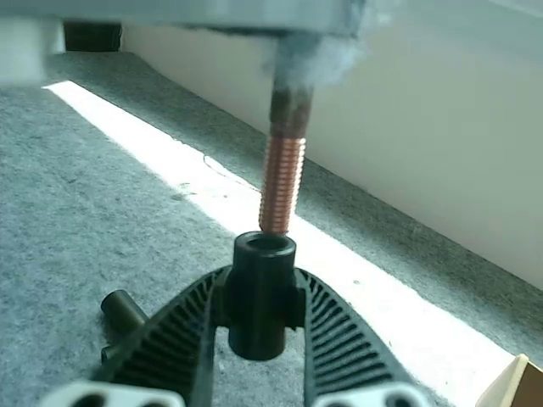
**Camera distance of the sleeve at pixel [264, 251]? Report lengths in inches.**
4.2 in

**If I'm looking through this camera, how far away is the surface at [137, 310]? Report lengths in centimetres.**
24.0 cm

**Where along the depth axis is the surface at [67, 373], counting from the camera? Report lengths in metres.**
0.210 m

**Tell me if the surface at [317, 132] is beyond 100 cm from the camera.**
No

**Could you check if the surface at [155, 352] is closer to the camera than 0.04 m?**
No

